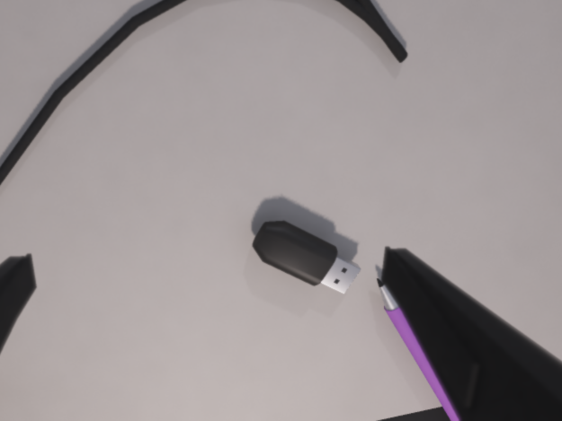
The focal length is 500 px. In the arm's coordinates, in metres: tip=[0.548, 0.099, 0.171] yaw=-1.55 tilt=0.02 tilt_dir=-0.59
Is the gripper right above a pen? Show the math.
Pen: at (414, 348)
Going straight down, the gripper lands at: (205, 171)
Error right in the image ≈ 0.083 m
Error up in the image ≈ -0.074 m
Image right, in the arm's axes = (cos(yaw), sin(yaw)) = (cos(-1.55), sin(-1.55)) = (0.021, -1.000)
Image up, in the arm's axes = (-sin(yaw), cos(yaw)) = (1.000, 0.021)
Move = error right · image right + error up · image up = 0.083 · (0.021, -1.000) + (-0.074) · (1.000, 0.021) = (-0.072, -0.085) m
New position = tip + move = (0.548, 0.099) + (-0.072, -0.085) = (0.476, 0.014) m
Distance to move = √((-0.072)² + (-0.085)²) = 0.111 m
Lined up (within 0.02 m)? 0.111 ≥ 0.02, so no
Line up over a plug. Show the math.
Plug: at (304, 256)
Going straight down, the gripper lands at: (205, 171)
Error right in the image ≈ 0.035 m
Error up in the image ≈ -0.030 m
Image right, in the arm's axes = (cos(yaw), sin(yaw)) = (cos(-1.55), sin(-1.55)) = (0.021, -1.000)
Image up, in the arm's axes = (-sin(yaw), cos(yaw)) = (1.000, 0.021)
Move = error right · image right + error up · image up = 0.035 · (0.021, -1.000) + (-0.030) · (1.000, 0.021) = (-0.029, -0.036) m
New position = tip + move = (0.548, 0.099) + (-0.029, -0.036) = (0.519, 0.063) m
Distance to move = √((-0.029)² + (-0.036)²) = 0.046 m
Lined up to begin with (within 0.02 m)? 0.046 ≥ 0.02, so no
